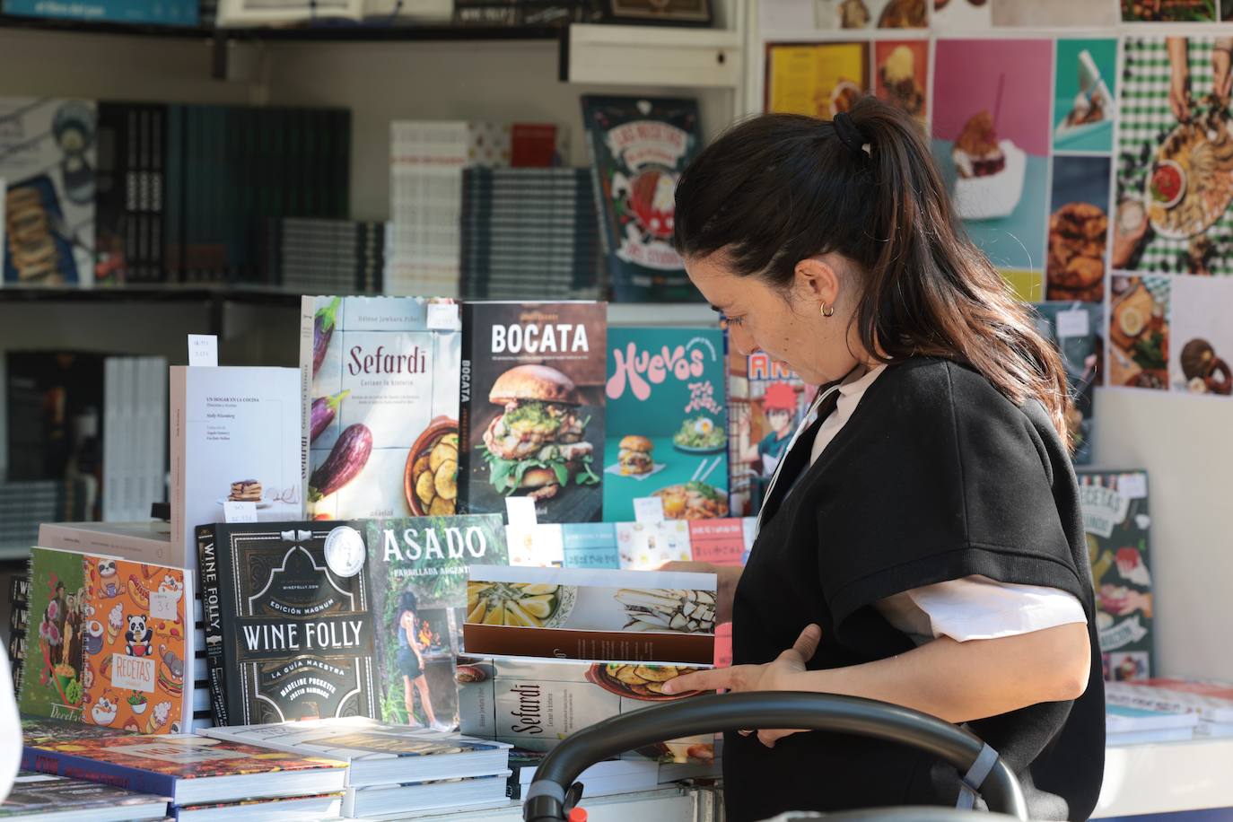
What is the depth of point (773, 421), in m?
4.385
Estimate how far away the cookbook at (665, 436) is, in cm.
427.4
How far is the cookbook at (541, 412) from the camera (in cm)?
398.6
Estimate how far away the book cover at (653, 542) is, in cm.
408.2
